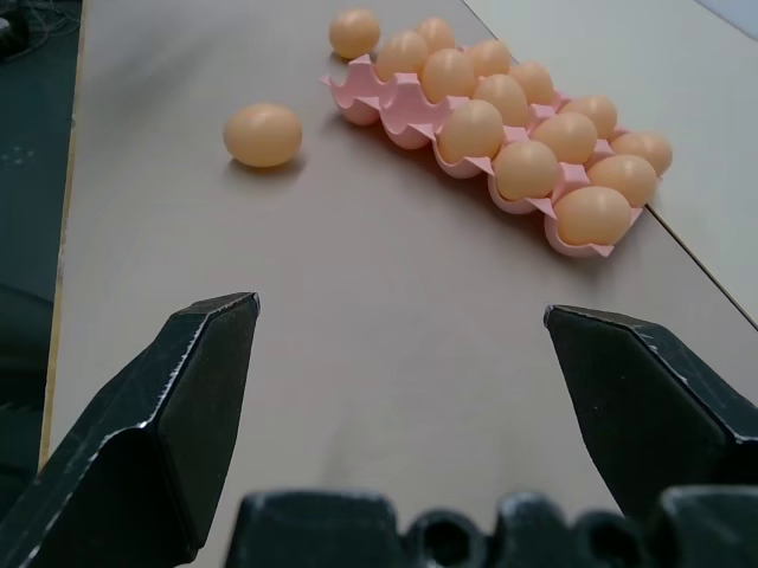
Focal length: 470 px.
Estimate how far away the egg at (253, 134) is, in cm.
28.3
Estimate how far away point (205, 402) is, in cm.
6.9
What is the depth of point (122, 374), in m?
0.063
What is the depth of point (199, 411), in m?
0.067
